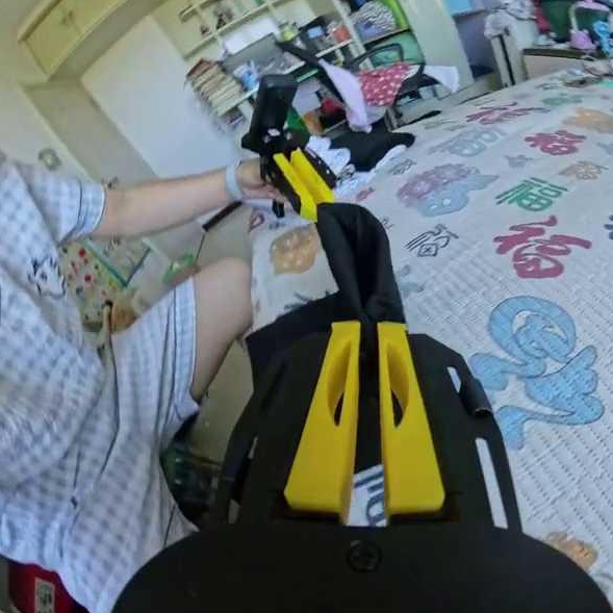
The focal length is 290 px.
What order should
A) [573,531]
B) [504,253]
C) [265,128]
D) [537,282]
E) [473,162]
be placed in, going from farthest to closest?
[473,162], [265,128], [504,253], [537,282], [573,531]

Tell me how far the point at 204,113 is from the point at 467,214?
101.19 inches

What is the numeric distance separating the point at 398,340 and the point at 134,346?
1.589 ft

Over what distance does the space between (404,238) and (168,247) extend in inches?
87.59

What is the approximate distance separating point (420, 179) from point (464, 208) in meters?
0.159

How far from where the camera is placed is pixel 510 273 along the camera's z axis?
10.70 inches

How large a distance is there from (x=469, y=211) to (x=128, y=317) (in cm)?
110.2

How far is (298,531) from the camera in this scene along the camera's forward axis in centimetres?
4.6

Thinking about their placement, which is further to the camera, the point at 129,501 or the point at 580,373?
the point at 129,501

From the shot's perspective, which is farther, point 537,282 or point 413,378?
point 537,282

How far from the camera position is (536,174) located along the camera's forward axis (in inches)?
13.80

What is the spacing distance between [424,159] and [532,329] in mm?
486

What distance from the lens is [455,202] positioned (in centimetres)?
40.9

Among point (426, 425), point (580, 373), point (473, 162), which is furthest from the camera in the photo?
point (473, 162)

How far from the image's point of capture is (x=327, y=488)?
5.8 centimetres

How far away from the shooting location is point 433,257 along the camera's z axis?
1.176 feet

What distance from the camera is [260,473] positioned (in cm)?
6.4

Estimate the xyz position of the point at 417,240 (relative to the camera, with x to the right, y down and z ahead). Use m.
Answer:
(0.159, -0.098, 0.398)

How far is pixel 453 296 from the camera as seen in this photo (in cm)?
30.1

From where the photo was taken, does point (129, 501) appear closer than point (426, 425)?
No

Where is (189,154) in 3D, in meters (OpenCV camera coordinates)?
(-1.090, -1.353, 2.390)

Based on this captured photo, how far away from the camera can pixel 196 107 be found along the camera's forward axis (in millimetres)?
2106

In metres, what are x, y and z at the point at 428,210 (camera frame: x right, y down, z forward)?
(0.191, -0.158, 0.431)
